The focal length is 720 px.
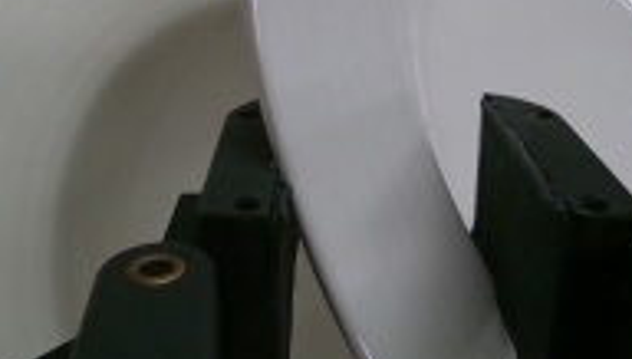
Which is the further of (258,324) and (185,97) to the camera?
(185,97)

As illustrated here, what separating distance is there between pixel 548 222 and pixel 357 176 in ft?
0.078

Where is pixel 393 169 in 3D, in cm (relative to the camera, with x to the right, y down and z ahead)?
(1.0, -0.1, 9.2)

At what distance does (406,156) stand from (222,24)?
0.252 ft

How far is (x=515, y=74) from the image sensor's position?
160 mm

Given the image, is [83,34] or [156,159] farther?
[156,159]

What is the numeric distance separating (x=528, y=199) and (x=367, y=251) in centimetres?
2.0

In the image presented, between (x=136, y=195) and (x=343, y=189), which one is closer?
(x=343, y=189)

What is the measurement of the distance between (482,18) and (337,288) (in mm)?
99

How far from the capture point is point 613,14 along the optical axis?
0.179 meters

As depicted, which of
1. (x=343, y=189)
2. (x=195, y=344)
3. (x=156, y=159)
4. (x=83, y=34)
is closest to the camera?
(x=195, y=344)

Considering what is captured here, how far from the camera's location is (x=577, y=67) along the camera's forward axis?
169 mm

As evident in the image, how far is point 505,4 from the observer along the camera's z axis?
6.51 inches

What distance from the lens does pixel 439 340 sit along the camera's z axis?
8.6cm

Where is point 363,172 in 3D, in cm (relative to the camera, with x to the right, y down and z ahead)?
(0.6, -0.1, 8.9)

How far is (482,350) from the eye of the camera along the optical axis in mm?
88

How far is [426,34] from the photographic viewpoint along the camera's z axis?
0.145m

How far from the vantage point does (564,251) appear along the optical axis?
0.241ft

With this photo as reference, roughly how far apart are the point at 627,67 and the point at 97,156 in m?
0.129

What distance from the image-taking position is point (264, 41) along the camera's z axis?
0.282 feet

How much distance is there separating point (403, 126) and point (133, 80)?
0.064 meters

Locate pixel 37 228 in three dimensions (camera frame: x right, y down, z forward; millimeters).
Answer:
(-43, 7, 111)

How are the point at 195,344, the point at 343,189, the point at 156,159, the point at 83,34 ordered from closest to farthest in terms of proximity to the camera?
the point at 195,344
the point at 343,189
the point at 83,34
the point at 156,159
